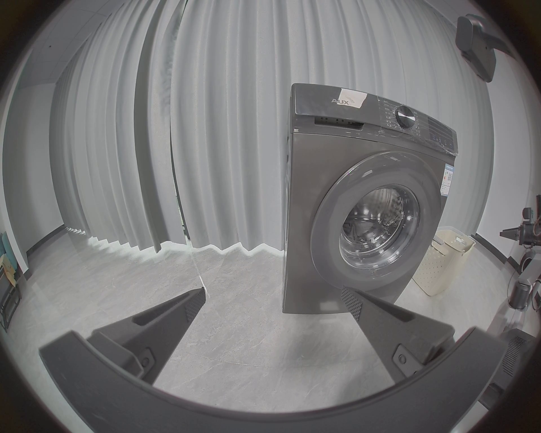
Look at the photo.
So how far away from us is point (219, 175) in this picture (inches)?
34 in
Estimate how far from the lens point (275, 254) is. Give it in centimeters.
104 cm
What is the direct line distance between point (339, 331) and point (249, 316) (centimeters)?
42 cm
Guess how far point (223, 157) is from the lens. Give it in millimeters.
840 mm
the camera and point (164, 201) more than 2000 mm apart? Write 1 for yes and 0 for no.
0
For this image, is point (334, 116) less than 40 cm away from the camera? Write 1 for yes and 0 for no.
1
